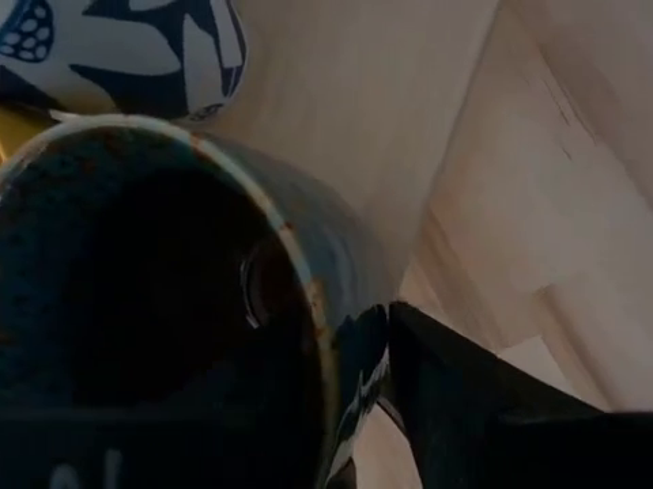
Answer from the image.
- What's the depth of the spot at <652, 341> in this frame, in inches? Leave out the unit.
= 10.7
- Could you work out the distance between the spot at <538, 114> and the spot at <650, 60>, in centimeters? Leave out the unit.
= 6.8
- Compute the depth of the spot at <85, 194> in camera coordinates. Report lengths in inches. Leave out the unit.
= 4.7
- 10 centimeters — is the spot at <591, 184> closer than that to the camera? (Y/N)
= N.
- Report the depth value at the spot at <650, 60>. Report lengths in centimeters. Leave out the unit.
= 27.2
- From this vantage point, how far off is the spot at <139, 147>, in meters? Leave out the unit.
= 0.102
